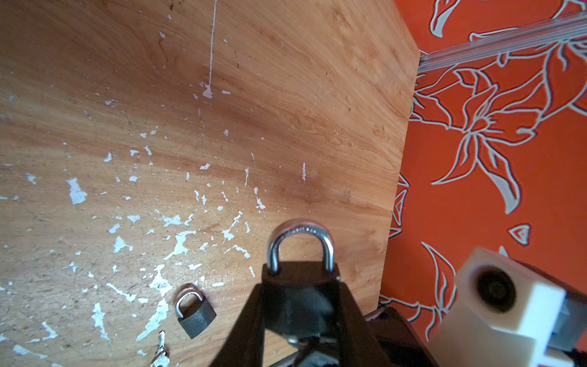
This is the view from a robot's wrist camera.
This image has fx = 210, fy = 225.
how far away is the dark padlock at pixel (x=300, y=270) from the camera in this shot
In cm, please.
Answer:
8.9 centimeters
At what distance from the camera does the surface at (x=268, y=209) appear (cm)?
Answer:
29.8 centimeters
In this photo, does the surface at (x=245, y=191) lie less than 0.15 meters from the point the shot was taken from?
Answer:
No
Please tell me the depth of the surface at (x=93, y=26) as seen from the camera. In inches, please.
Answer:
6.5 inches
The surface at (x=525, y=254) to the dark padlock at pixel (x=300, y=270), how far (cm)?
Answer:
62.7 centimeters
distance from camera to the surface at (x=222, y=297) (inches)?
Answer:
10.3 inches
